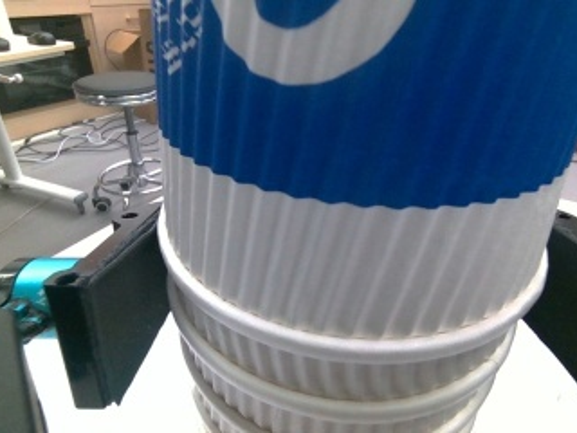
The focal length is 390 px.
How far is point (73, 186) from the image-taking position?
187.8 centimetres

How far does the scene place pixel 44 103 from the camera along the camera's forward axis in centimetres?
246.0

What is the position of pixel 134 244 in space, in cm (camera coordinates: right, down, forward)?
(-2.8, 0.5, 7.3)

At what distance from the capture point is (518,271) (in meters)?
0.05

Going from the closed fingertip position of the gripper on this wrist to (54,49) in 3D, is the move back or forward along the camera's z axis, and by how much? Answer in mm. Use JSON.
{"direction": "forward", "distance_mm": 1249}

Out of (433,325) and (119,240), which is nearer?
(433,325)

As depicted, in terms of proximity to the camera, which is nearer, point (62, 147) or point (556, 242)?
point (556, 242)

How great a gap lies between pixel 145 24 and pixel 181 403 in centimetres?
258.1

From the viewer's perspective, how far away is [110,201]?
1677 mm

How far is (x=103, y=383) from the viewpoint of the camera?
0.218 feet

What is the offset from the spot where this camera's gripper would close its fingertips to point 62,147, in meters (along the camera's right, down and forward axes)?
(-1.304, -0.404, 2.160)

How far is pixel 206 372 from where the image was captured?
0.224ft

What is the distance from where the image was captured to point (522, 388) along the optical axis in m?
0.28

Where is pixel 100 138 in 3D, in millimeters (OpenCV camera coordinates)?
(-1139, -476, 2406)

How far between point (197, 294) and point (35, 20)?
109.09 inches

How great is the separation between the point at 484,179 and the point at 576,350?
57 mm

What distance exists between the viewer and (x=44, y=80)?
95.13 inches

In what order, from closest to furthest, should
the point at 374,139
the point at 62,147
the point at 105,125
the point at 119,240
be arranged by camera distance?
1. the point at 374,139
2. the point at 119,240
3. the point at 62,147
4. the point at 105,125

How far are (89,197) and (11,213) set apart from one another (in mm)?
295

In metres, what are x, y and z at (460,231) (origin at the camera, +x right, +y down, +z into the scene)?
(0.019, 0.002, 0.043)

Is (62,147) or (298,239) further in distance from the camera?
(62,147)

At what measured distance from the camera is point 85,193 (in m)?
1.65

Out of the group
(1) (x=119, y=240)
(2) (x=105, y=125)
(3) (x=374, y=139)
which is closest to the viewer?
(3) (x=374, y=139)

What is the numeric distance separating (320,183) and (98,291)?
0.04 m

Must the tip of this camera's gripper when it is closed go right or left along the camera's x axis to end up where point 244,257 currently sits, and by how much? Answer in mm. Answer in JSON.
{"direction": "left", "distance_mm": 19}

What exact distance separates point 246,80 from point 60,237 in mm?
1721

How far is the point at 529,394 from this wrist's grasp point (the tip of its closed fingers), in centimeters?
25.4
